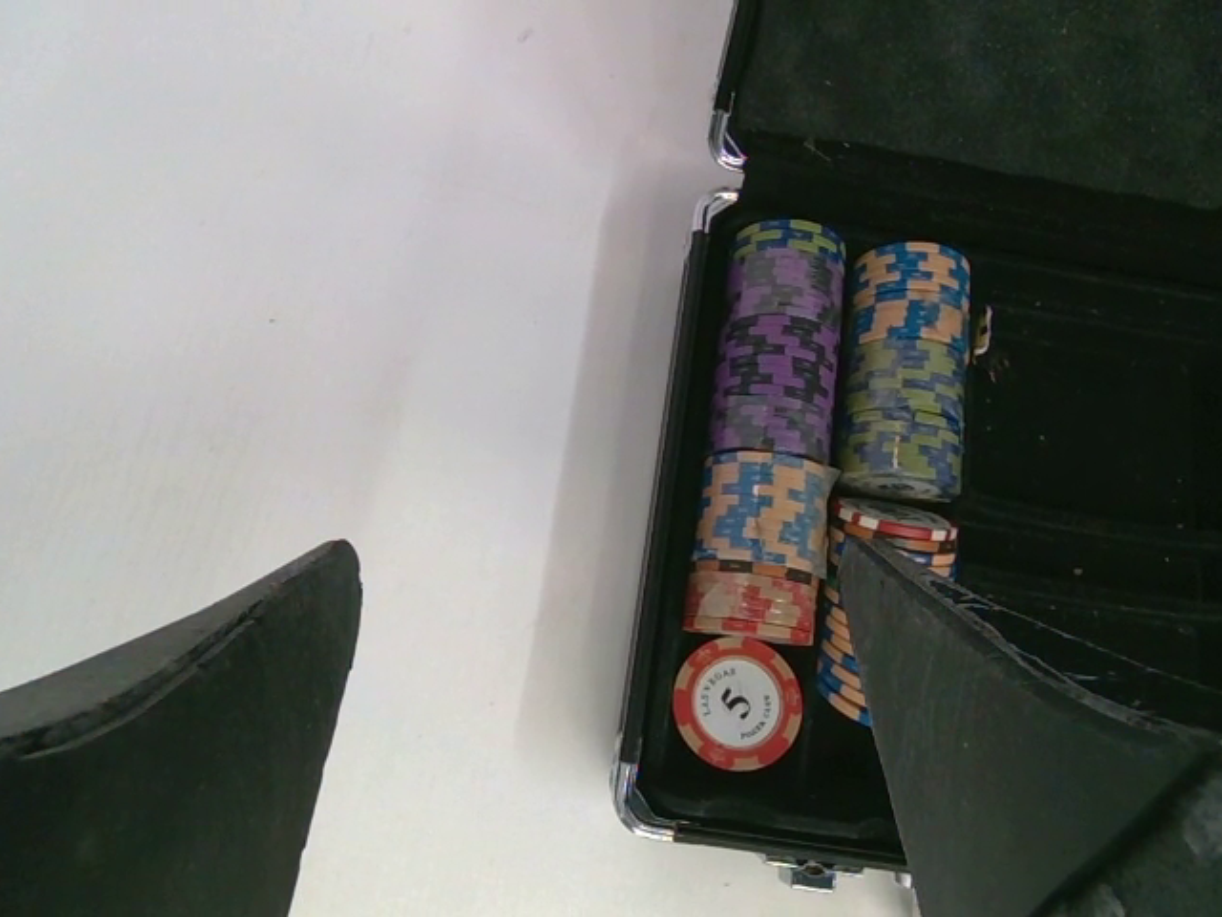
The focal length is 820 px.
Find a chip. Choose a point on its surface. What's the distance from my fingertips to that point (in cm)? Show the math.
Where the fingertips would meet: at (601, 559), depth: about 14.9 cm
Chip: at (737, 692), depth: about 25.2 cm
Ahead = object depth - fingertip depth = 25.2 - 14.9 = 10.3 cm
Right of the fingertips: about 4.1 cm
Down from the fingertips: about 5.3 cm
Straight-line distance = sqrt(ahead^2 + right^2 + down^2) = sqrt(10.3^2 + 4.1^2 + 5.3^2) = 12.3 cm
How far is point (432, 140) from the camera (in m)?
0.318
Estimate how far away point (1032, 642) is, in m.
0.094
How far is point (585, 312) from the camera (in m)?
0.305
